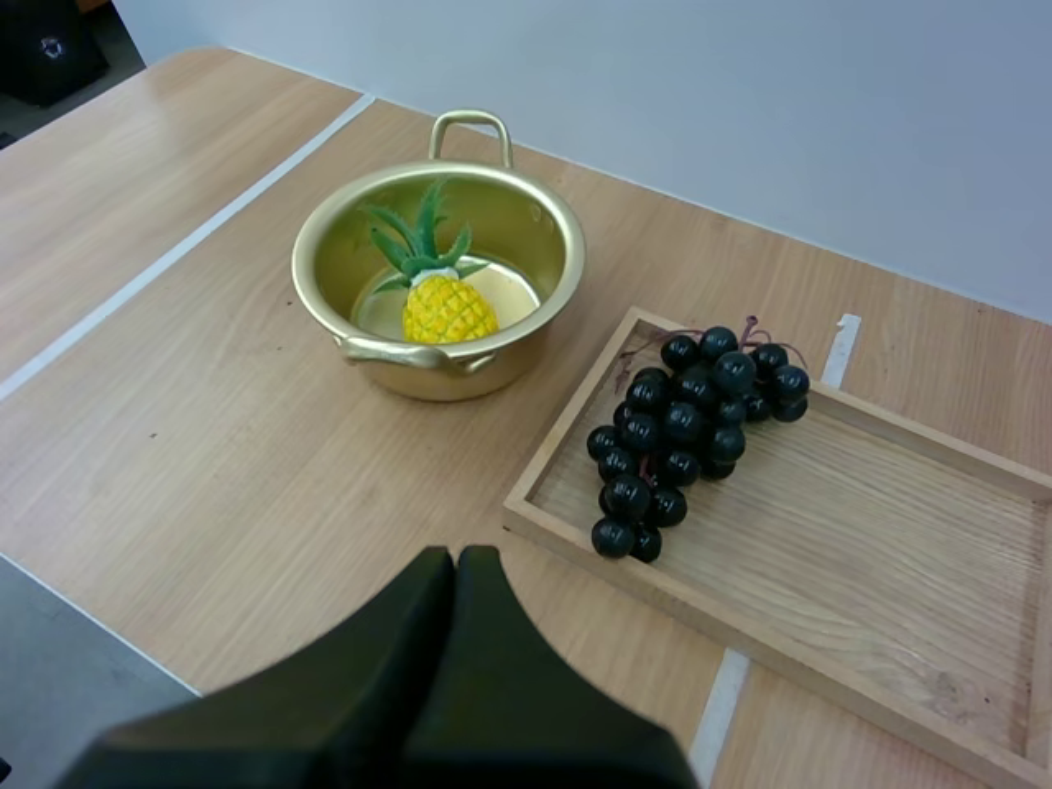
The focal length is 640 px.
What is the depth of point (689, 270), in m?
0.458
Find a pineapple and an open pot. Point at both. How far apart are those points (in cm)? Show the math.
Pineapple: pixel (438, 304), depth ≈ 35.2 cm
Open pot: pixel (479, 372), depth ≈ 35.4 cm
Gap across the image ≈ 4.3 cm
Depth gap = 35.4 - 35.2 = 0.2 cm
Distance = √(gap across the image² + depth gap²) = √(4.3² + 0.2²) = 4.3 cm
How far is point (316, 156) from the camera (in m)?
0.531
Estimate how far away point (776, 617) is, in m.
0.306
